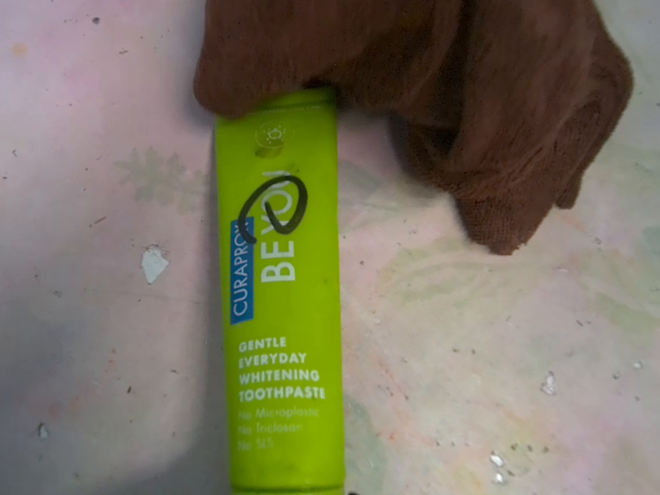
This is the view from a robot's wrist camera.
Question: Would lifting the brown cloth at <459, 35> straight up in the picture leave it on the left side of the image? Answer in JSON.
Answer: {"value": "no"}

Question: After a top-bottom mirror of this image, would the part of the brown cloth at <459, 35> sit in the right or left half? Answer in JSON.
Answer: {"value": "right"}

